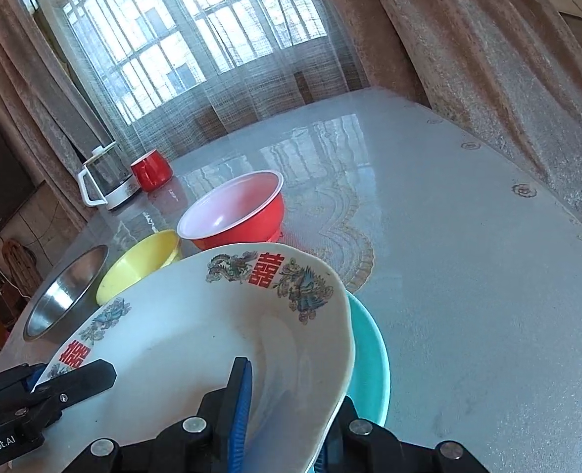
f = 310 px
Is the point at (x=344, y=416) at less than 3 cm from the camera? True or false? False
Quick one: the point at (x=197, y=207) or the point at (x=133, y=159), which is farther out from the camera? The point at (x=133, y=159)
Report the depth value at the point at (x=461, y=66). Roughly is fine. Around 66 cm
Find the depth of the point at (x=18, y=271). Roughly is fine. Around 146 cm
